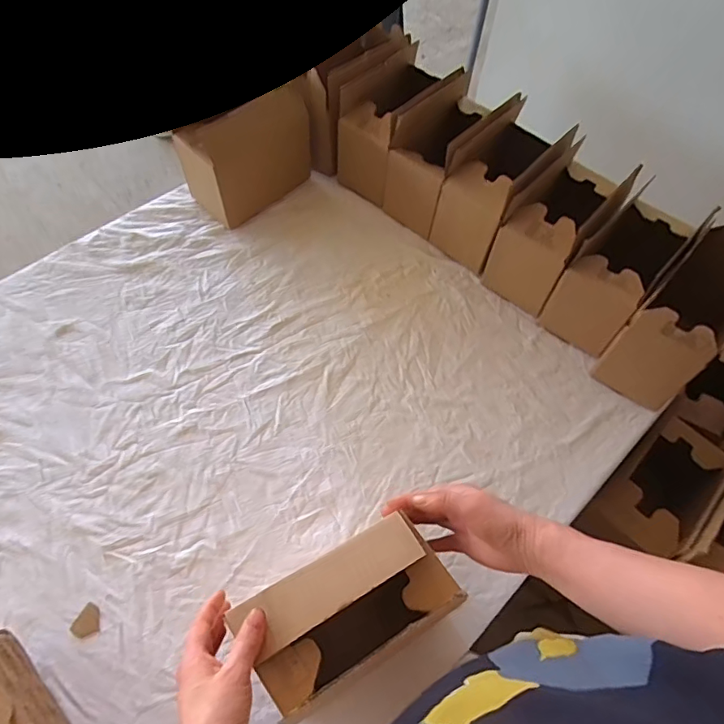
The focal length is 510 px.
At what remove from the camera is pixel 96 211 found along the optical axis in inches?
73.73

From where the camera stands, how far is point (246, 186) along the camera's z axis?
832 millimetres

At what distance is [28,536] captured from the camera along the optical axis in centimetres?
60.8

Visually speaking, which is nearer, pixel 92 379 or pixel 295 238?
pixel 92 379

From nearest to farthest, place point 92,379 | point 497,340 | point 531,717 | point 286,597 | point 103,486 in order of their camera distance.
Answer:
point 531,717 < point 286,597 < point 103,486 < point 92,379 < point 497,340

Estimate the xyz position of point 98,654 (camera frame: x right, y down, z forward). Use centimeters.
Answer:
(-28.8, 32.0, 55.2)

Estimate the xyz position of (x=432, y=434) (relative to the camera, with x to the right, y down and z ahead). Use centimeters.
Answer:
(9.8, 10.1, 70.3)

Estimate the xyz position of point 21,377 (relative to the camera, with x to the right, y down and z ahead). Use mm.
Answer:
(-477, 22, 708)

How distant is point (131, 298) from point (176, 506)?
34.4 cm

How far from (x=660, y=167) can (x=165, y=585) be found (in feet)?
3.909

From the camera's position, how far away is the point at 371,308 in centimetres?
81.1

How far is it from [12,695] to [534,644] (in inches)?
18.34

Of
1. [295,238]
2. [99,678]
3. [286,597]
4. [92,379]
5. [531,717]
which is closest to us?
[531,717]

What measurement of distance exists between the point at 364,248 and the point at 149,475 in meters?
0.495

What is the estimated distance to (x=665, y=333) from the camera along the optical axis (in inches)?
24.66

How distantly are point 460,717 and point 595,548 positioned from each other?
0.593 feet

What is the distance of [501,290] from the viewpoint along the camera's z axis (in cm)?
81.8

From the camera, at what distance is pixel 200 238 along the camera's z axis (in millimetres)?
857

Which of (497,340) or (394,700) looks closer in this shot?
(394,700)

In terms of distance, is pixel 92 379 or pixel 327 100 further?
pixel 327 100

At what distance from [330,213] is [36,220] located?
145.9 cm

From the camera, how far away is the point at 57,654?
55.1cm

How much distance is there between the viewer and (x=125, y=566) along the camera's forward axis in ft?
1.964
